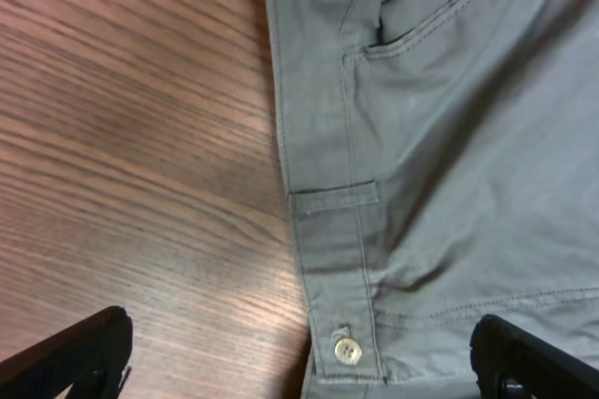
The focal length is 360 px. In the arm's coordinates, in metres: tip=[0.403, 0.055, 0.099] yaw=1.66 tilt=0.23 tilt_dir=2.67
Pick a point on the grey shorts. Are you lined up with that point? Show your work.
Grey shorts: at (466, 106)
Where the gripper would land: (279, 209)
Offset right in the image: about 0.102 m
Offset up in the image: about 0.056 m
Image right, in the arm's axes = (cos(yaw), sin(yaw)) = (cos(1.66), sin(1.66)) = (-0.089, 0.996)
Image up, in the arm's axes = (-sin(yaw), cos(yaw)) = (-0.996, -0.089)
Move = offset right * image right + offset up * image up = 0.102 * (-0.089, 0.996) + 0.056 * (-0.996, -0.089) = (-0.065, 0.097) m
Target = tip + move = (0.403, 0.055) + (-0.065, 0.097) = (0.338, 0.152) m
Length of the move = sqrt((-0.065)^2 + 0.097^2) = 0.117 m
Lined up (within 0.02 m)? 0.117 >= 0.02, so no
